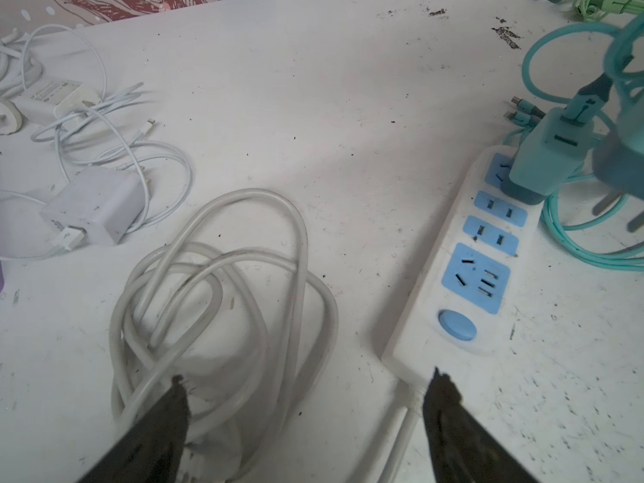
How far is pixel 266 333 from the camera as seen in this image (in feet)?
0.622

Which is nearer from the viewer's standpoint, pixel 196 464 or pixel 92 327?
pixel 196 464

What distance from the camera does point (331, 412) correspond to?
0.177 m

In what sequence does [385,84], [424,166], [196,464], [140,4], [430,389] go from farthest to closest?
[140,4] > [385,84] > [424,166] > [196,464] > [430,389]

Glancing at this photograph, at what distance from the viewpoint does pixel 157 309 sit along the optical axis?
20.0 cm

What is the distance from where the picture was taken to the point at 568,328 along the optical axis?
0.207 metres

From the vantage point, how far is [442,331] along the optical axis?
173 mm

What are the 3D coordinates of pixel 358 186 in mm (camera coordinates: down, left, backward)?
(-45, -31, -253)

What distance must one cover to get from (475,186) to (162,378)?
0.797ft

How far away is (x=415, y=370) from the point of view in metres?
0.161

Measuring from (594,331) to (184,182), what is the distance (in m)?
0.322

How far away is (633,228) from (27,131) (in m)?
0.550

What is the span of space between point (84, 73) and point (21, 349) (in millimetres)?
297

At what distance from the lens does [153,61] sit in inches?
12.95

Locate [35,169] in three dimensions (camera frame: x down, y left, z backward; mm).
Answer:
(-63, 267, -251)

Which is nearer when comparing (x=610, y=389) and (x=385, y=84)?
(x=610, y=389)

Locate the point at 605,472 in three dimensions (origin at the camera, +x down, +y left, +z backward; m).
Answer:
(0.116, -0.152, -0.173)

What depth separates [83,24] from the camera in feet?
1.280

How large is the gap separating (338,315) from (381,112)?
200 millimetres

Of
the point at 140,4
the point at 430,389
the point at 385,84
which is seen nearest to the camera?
the point at 430,389

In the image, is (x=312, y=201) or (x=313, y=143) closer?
(x=312, y=201)

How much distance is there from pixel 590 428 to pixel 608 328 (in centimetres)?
6.5

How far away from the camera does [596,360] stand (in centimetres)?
19.8
